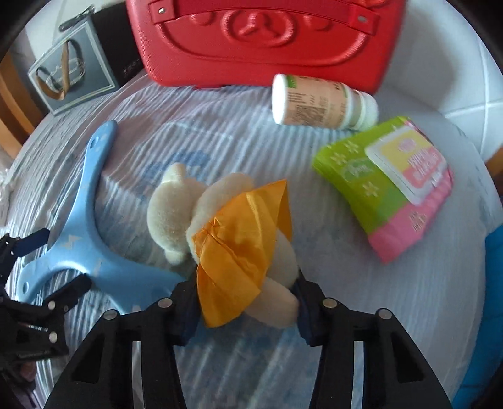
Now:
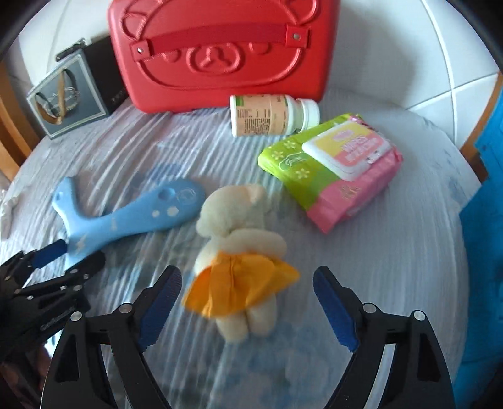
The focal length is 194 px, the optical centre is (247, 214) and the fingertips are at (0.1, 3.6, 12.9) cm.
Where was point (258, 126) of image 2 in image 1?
[311, 115]
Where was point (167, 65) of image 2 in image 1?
[195, 29]
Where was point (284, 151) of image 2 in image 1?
[346, 154]
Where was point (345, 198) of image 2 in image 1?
[414, 227]
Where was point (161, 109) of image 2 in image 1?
[183, 82]
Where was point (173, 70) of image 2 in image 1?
[202, 35]
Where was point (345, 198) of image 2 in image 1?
[415, 228]
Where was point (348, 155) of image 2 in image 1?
[415, 173]
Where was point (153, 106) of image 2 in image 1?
[173, 77]
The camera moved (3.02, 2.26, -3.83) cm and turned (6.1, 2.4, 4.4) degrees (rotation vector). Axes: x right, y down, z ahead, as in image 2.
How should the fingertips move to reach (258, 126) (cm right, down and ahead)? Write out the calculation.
Same point in image 1: (311, 115)
Lens distortion: too large to triangulate
Depth by eye: about 19.2 cm
Right of the camera: about 1.1 cm
Down from the camera: about -9.5 cm
Offset = (right, down, depth) - fingertips = (1.1, -9.5, 19.2) - (0.1, 3.6, 12.9) = (1.0, -13.1, 6.3) cm
Is that point where the fingertips would close? no
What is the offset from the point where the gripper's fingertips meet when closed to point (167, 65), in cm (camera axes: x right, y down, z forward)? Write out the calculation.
Same point in image 1: (195, 29)
Lens distortion: too large to triangulate
Depth by eye: about 16.6 cm
Right of the camera: about -9.6 cm
Down from the camera: about -17.9 cm
Offset = (right, down, depth) - fingertips = (-9.6, -17.9, 16.6) - (0.1, 3.6, 12.9) = (-9.7, -21.5, 3.7) cm
Is that point where the fingertips would close? no
